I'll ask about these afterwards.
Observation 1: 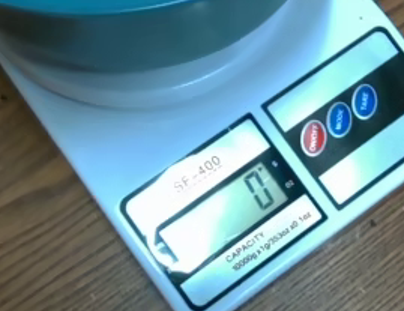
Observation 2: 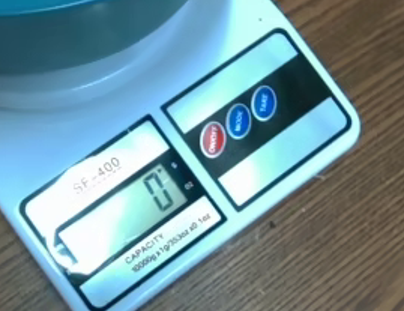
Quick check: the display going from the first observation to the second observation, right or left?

left

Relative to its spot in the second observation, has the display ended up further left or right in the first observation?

right

